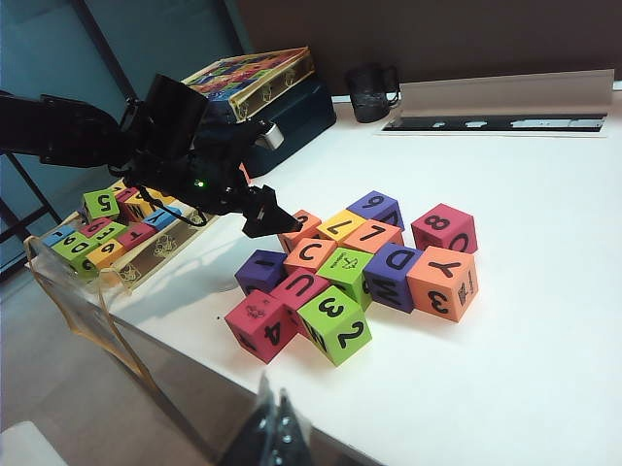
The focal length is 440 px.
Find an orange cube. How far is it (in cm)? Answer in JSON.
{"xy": [441, 279], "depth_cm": 43.7}
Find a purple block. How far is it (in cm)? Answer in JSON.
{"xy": [385, 272], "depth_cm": 47.0}
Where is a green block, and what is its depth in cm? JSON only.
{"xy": [333, 317], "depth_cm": 44.1}
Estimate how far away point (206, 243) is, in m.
0.735
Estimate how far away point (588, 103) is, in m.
0.705
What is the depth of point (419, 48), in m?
0.851
